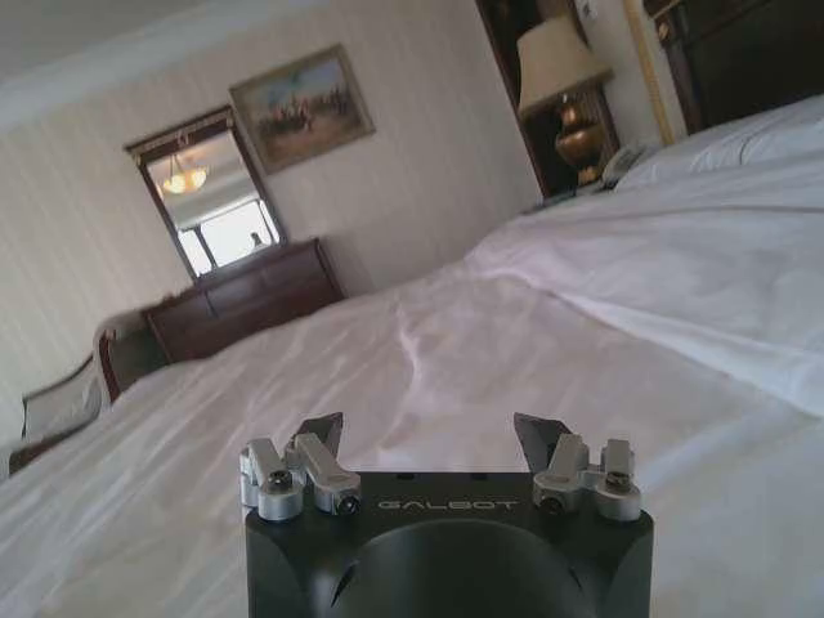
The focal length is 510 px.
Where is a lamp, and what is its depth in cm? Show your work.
Location: (187, 180)
Opposite edges: (171, 173), (204, 183)
Size in pixels = sqrt((204 - 171)^2 + (183 - 173)^2) = 34 px
Real size ≈ 22.2 cm
Depth = focal length * real size / size in pixels = 510 * 22.2 / 34 = 333.0 cm
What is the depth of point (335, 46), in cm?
331.0
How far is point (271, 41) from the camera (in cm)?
326.9
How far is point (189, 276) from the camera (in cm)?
337.9
